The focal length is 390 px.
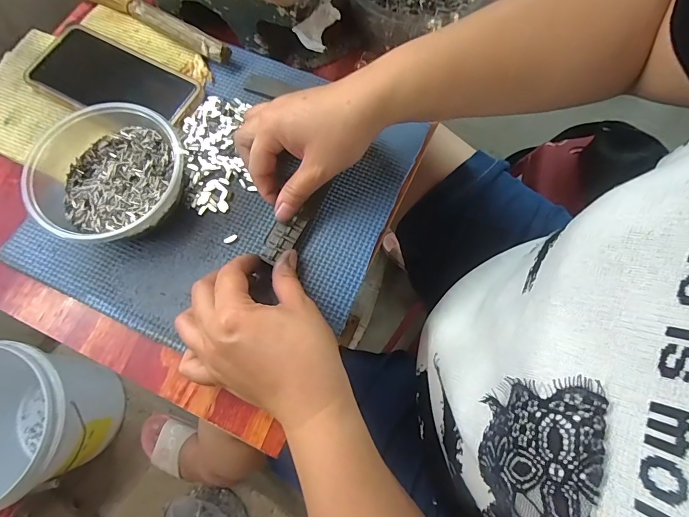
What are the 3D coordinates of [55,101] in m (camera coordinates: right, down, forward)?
(-0.270, -0.146, 0.361)

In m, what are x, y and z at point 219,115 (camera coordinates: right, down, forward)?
(-0.113, -0.129, 0.349)

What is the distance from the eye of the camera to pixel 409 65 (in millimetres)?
252

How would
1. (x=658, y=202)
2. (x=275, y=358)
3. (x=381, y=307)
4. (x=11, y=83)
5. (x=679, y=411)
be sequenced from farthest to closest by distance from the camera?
(x=381, y=307)
(x=11, y=83)
(x=275, y=358)
(x=658, y=202)
(x=679, y=411)

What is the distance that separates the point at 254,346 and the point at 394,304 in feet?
2.950

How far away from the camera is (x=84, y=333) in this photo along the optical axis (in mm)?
304

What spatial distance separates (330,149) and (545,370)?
0.606 ft

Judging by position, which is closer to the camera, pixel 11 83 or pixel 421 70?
pixel 421 70

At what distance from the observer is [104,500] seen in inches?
34.55

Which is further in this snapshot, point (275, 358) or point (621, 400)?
point (275, 358)

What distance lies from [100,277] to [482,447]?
304 mm

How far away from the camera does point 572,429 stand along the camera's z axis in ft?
0.537

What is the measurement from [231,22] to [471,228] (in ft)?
1.097

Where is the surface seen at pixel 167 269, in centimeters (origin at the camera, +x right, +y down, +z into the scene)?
(-14.3, 0.9, 31.3)

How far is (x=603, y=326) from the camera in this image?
7.08 inches

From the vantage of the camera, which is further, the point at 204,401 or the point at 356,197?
the point at 356,197

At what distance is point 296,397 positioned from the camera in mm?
228

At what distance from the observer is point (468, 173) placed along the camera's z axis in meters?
0.470

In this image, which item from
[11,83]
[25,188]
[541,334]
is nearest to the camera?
[541,334]

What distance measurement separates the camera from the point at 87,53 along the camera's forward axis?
37.0cm

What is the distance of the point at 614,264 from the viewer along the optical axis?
0.184 m

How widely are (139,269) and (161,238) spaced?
0.100 feet

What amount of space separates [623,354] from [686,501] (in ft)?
0.181
